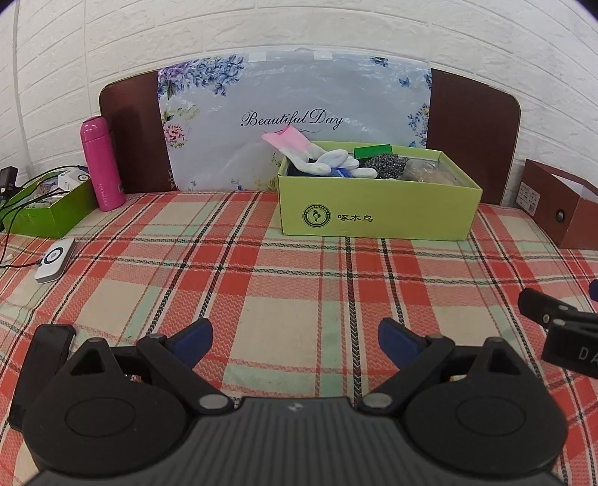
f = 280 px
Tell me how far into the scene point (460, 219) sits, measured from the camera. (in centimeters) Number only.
33.3
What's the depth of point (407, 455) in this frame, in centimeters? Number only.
4.0
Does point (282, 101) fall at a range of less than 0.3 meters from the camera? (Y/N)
N
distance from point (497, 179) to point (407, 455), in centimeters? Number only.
58.8
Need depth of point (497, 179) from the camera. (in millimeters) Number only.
440
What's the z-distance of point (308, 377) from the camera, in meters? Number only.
0.214
